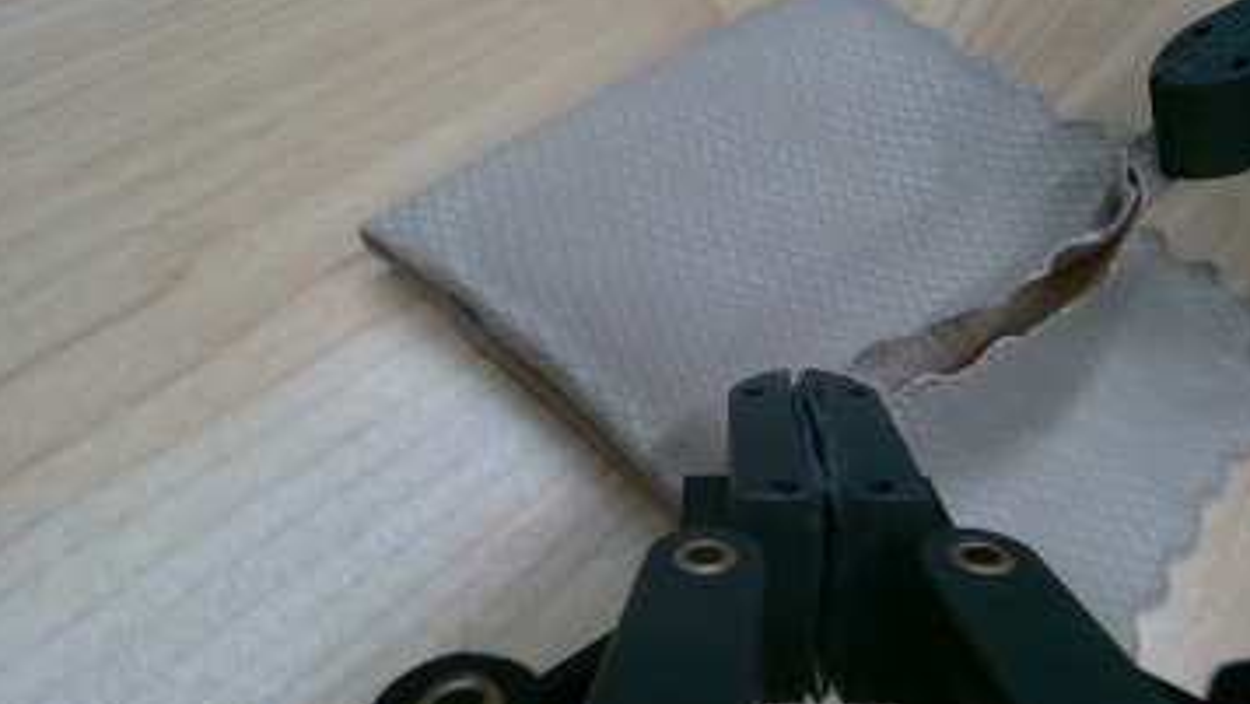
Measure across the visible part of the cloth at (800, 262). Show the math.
Actual size ≈ 13.9 cm
Edge pixels: (556, 124), (1211, 495)
Apparent size = √((1211 − 556)² + (495 − 124)²) = 753 px
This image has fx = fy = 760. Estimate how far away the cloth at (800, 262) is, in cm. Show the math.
Depth = focal length × actual size / apparent size = 760 × 13.9 / 753 = 14.0 cm
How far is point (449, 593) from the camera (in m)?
0.11
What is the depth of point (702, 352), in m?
0.11
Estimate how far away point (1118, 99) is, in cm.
19.7
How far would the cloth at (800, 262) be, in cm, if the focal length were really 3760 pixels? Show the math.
Depth = focal length × actual size / apparent size = 3760 × 13.9 / 753 = 69.4 cm
